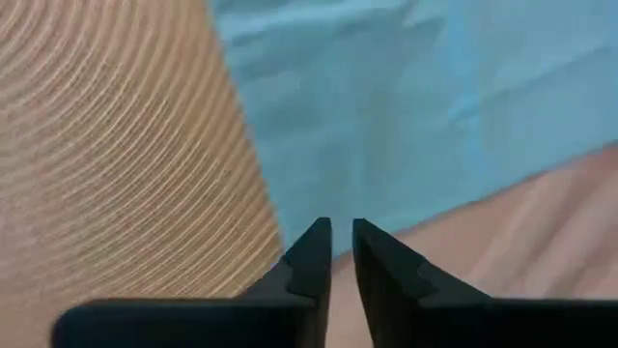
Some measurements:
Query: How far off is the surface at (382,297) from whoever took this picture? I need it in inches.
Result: 2.9 in
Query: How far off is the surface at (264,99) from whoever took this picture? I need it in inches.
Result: 5.5 in
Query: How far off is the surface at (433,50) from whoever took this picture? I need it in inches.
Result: 6.1 in
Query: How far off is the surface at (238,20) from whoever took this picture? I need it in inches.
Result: 5.2 in
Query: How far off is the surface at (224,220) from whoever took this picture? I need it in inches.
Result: 5.7 in
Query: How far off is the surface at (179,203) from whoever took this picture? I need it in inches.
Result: 5.5 in
